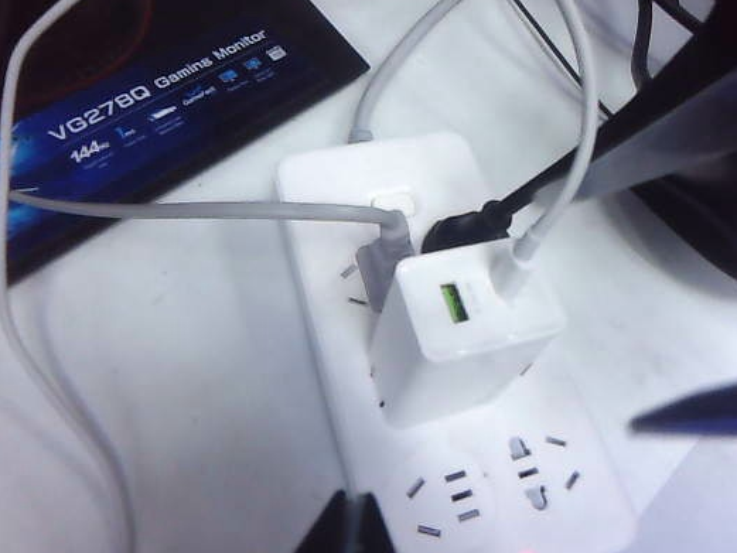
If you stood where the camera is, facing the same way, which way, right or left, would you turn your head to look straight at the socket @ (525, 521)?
right
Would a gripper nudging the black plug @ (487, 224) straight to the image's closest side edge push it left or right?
right
